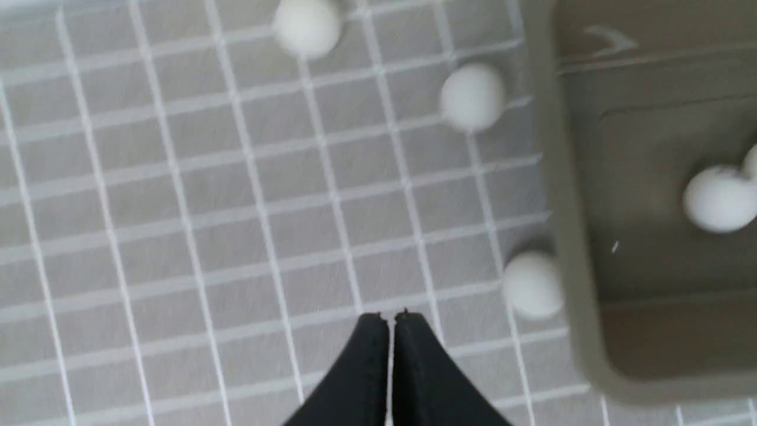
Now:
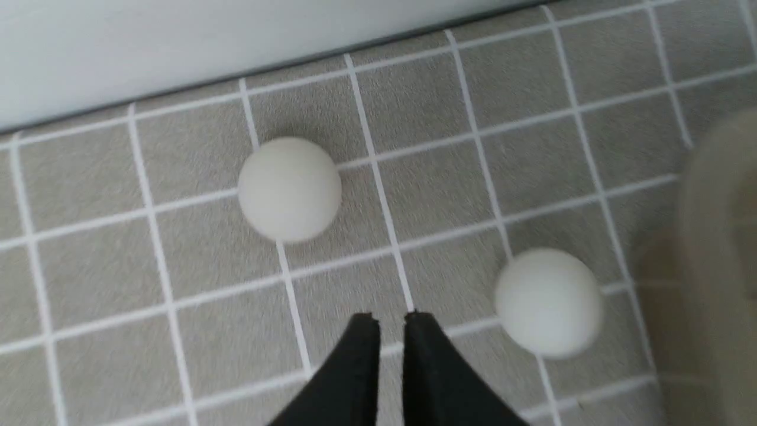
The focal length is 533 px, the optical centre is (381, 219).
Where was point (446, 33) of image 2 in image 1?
out of view
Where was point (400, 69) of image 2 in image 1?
out of view
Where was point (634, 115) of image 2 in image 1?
out of view
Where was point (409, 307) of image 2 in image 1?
[389, 101]
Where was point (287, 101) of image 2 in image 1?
out of view
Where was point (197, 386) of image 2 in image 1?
[248, 144]
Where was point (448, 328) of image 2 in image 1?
[415, 116]
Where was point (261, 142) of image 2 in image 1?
out of view
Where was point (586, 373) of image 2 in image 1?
[509, 150]
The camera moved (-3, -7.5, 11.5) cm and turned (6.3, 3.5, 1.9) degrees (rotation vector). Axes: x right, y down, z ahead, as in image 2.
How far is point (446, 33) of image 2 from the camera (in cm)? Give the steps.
Same point in image 1: out of view, so can't triangulate
Depth ~ 25.0 cm
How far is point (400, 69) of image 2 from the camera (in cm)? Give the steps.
Same point in image 1: out of view, so can't triangulate
Depth ~ 24.6 cm
